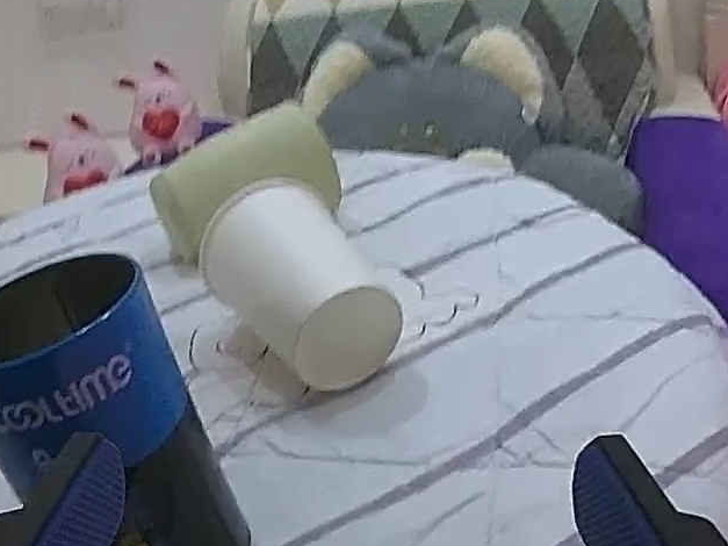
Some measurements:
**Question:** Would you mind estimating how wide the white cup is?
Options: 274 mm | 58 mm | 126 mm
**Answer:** 58 mm

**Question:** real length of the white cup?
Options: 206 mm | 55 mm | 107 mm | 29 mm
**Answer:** 107 mm

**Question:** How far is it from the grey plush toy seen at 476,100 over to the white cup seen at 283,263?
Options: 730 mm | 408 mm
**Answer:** 730 mm

